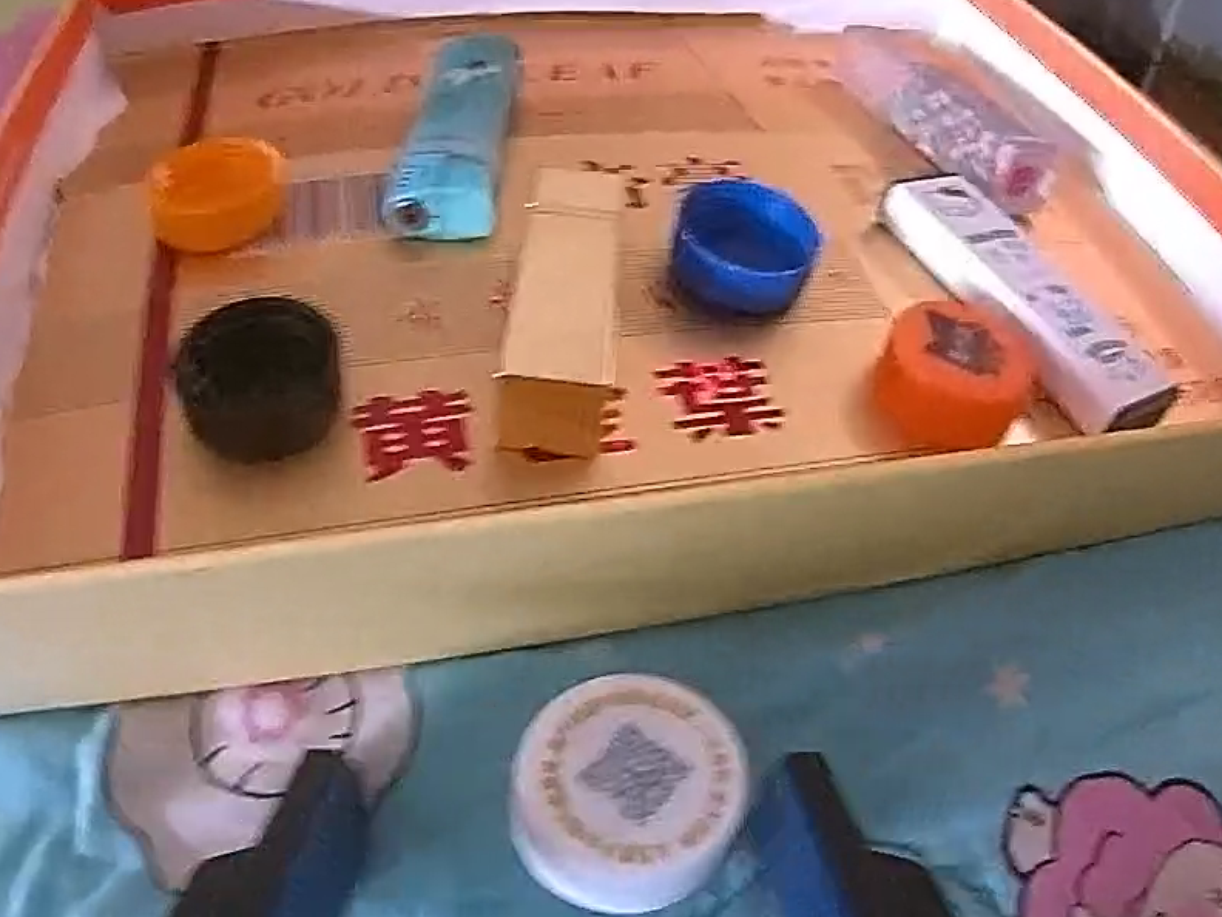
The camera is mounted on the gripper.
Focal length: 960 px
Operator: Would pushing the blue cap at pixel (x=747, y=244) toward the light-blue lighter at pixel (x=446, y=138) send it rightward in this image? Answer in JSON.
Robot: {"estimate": "no"}
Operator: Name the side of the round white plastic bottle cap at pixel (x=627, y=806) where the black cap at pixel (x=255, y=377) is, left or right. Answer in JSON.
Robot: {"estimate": "left"}
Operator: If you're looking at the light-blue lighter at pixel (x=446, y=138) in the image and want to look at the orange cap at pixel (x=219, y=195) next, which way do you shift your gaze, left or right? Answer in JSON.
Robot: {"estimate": "left"}
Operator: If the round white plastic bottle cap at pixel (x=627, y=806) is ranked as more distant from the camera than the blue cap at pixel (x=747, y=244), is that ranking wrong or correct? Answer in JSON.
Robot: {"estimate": "wrong"}
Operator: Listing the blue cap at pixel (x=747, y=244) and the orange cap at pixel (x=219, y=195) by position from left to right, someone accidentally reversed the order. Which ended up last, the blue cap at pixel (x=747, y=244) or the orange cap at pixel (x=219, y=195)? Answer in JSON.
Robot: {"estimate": "the orange cap"}
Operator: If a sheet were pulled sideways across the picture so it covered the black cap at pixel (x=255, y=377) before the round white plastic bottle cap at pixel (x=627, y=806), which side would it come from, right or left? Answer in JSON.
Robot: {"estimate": "left"}
